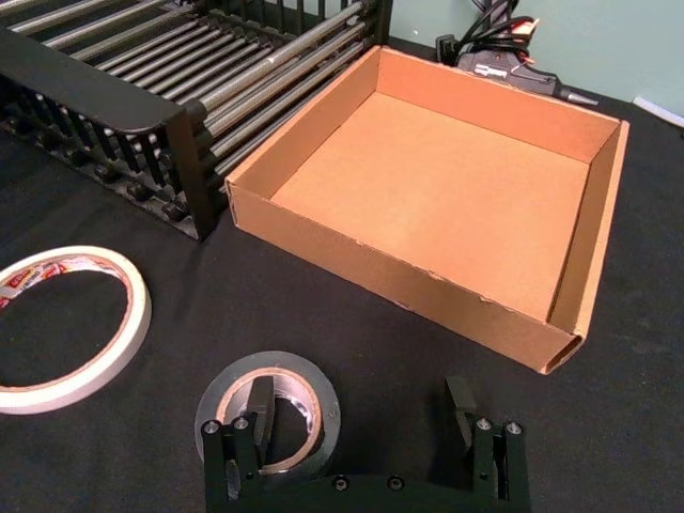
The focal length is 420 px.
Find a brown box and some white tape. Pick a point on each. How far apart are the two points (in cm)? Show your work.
Brown box: at (452, 191), depth ≈ 29.8 cm
White tape: at (60, 392), depth ≈ 19.1 cm
Gap in the image plane ≈ 23.4 cm
Depth gap = 29.8 - 19.1 = 10.7 cm
Distance = sqrt(gap in the image plane^2 + depth gap^2) = sqrt(23.4^2 + 10.7^2) = 25.7 cm
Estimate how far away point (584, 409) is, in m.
0.206
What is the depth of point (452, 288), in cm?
20.5
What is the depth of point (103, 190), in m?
0.288
